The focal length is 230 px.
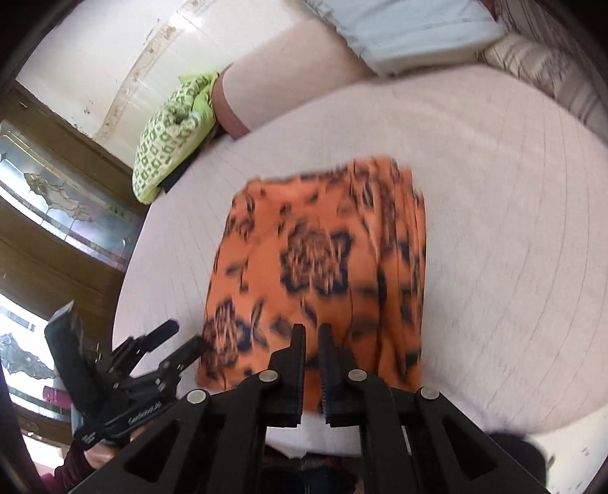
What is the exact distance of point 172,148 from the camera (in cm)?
58.7

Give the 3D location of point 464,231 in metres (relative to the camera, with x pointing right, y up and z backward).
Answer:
(0.155, 0.035, -0.193)

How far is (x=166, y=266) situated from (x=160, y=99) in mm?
859

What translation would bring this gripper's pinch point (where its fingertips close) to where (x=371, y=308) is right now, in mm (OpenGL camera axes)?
(47, 5, -40)

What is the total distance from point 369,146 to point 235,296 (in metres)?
0.283

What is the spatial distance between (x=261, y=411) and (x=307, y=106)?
62.8 cm

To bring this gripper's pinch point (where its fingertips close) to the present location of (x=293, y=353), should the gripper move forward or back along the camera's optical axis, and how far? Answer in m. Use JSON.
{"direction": "back", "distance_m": 0.034}

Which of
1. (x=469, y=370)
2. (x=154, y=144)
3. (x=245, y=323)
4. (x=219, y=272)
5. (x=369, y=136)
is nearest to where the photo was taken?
(x=469, y=370)

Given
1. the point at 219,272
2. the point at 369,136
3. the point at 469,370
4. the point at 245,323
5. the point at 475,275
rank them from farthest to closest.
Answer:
the point at 369,136 > the point at 219,272 > the point at 245,323 > the point at 475,275 > the point at 469,370

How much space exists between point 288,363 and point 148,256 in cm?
76.9

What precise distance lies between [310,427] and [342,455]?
4.6 centimetres

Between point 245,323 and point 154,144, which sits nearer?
point 245,323

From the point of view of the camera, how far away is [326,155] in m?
0.355

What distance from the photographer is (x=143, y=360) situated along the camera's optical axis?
1.423 feet

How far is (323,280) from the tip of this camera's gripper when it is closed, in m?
0.072

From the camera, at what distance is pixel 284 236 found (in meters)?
0.241

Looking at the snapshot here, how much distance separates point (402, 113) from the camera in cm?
30.4

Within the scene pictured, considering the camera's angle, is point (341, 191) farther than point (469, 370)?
Yes

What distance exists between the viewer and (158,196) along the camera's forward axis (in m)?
0.830

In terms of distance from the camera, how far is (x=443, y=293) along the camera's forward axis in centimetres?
18.5

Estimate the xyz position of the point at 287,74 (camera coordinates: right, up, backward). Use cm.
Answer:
(-5.4, 50.2, -45.8)

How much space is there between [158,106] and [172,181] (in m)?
0.480

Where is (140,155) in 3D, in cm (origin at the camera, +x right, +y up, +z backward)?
(-61.8, 40.8, -62.5)

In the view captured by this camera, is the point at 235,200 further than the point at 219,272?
Yes

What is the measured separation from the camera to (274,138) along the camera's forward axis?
0.491m

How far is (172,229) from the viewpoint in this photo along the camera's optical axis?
59.7cm

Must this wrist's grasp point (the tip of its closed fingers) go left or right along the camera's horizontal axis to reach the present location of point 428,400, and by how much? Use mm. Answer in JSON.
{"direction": "right", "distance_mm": 38}
